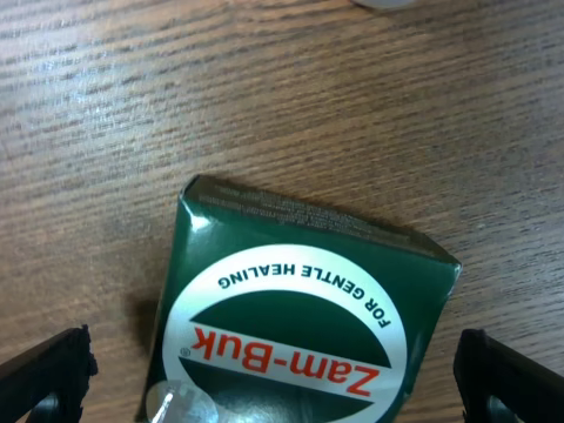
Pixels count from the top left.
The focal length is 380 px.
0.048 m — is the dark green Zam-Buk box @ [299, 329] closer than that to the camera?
No.
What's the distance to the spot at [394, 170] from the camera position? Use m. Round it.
0.10 m.
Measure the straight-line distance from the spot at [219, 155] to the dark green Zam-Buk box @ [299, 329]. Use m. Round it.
0.05 m.
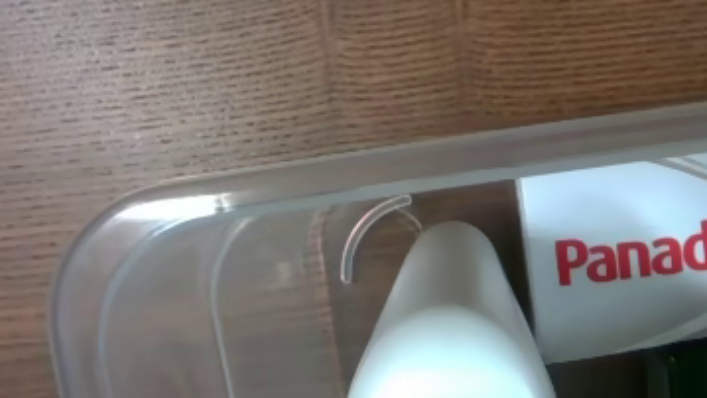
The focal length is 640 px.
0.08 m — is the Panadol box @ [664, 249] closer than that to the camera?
No.
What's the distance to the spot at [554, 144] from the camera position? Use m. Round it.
0.17 m.
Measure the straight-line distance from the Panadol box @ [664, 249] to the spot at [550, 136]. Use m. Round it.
0.05 m.
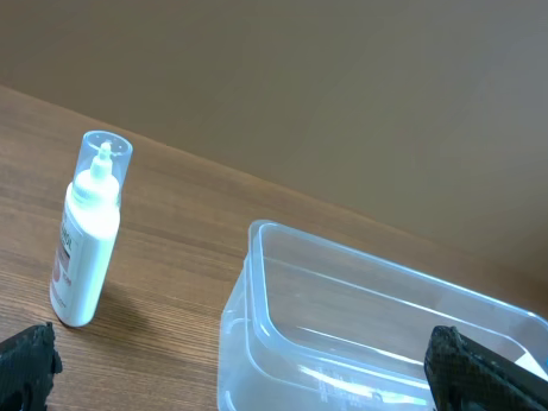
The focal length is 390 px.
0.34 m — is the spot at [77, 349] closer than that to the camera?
Yes.
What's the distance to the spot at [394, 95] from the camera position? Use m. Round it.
0.59 m.
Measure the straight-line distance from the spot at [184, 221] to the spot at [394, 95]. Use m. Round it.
0.36 m.
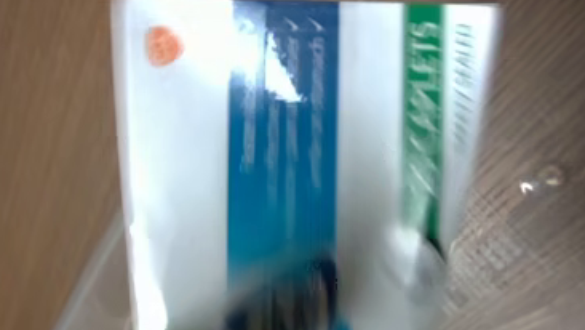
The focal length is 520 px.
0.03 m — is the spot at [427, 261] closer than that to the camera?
No.
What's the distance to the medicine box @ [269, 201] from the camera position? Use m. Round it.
0.07 m.
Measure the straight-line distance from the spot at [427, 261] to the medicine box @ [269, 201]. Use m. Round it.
0.02 m.
